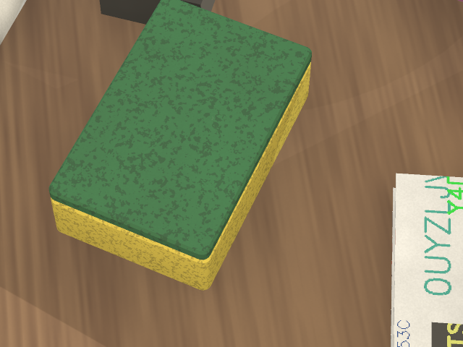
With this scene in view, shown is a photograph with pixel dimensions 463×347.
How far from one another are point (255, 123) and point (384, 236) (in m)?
0.069

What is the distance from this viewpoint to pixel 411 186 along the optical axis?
57.2 centimetres

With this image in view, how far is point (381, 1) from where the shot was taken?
24.98 inches

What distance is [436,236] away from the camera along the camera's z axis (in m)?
0.561

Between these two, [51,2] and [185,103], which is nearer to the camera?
[185,103]

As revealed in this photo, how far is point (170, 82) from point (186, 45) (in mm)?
19

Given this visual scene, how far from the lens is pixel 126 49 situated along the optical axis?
2.036 feet

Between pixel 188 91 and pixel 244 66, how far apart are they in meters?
0.025

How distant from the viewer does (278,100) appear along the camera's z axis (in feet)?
1.865

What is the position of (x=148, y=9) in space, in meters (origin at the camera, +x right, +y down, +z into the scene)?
(-0.035, -0.070, 0.617)

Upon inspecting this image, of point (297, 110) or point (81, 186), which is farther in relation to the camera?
point (297, 110)

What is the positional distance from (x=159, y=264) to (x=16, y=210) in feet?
0.216

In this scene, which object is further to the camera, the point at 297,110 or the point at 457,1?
the point at 457,1

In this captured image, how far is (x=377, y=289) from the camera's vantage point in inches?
22.17

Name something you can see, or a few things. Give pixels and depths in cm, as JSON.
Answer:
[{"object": "sponge", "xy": [181, 142], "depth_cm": 55.8}]

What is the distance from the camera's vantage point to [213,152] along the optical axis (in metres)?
0.556

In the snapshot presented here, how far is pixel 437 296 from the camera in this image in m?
0.548

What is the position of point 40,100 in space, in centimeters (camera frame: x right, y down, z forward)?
(-8.0, -3.0, 60.7)
